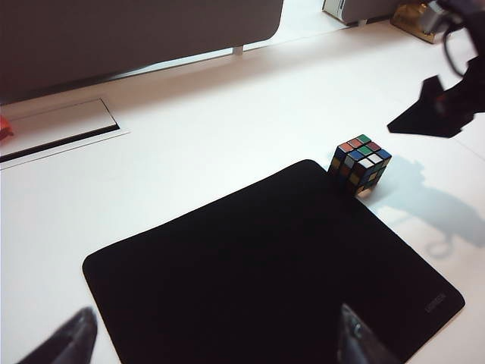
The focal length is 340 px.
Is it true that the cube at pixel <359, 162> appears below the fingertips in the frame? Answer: No.
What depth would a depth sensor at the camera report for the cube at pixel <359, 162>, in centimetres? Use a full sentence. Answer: The cube at pixel <359, 162> is at a depth of 48.4 cm.
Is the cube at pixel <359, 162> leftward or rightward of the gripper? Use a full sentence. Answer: Relative to the gripper, the cube at pixel <359, 162> is on the right.
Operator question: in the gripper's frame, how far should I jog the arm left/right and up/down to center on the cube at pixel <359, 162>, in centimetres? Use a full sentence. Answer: The alignment correction needed for the cube at pixel <359, 162> in the gripper frame is 16.1 cm right and 13.0 cm down.
